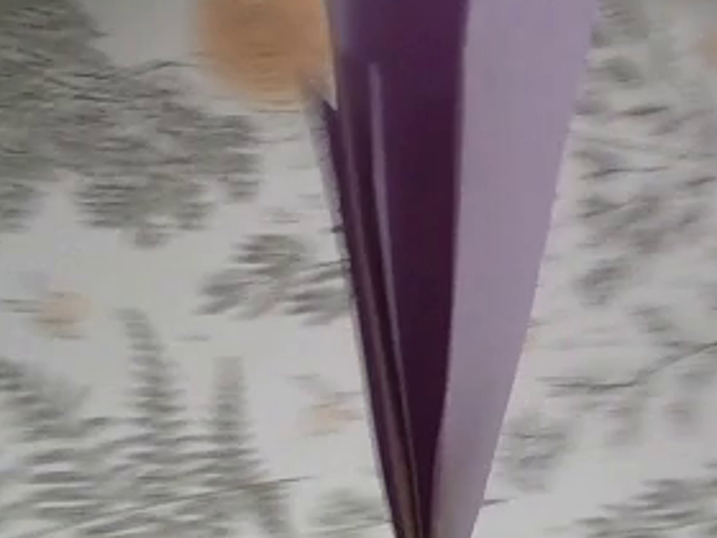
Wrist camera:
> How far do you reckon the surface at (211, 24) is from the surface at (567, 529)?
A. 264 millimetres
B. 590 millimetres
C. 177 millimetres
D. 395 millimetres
C
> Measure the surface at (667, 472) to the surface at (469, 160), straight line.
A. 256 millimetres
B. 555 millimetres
A
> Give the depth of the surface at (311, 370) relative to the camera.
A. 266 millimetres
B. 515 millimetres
A
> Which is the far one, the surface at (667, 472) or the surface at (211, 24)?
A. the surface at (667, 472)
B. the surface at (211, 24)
A
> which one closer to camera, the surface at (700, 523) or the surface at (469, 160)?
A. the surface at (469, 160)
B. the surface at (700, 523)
A
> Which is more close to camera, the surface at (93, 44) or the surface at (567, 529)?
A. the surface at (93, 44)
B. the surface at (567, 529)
A
